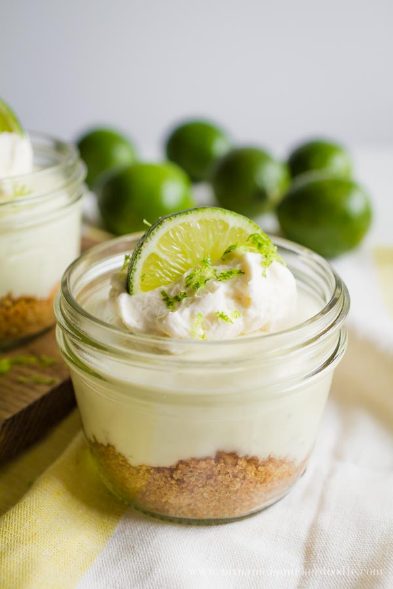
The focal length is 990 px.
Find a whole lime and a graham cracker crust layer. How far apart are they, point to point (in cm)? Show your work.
Whole lime: at (143, 196), depth ≈ 48.9 cm
Graham cracker crust layer: at (198, 483), depth ≈ 30.8 cm
Difference across the image ≈ 11.0 cm
Depth difference = 48.9 - 30.8 = 18.1 cm
Straight-line distance = √(difference across the image² + depth difference²) = √(11.0² + 18.1²) = 21.2 cm
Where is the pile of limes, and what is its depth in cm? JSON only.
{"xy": [233, 184], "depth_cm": 52.7}
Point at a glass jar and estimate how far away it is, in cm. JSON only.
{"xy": [198, 394], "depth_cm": 29.2}
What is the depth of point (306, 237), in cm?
49.0
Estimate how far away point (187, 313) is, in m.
0.30
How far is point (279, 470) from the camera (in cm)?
31.9
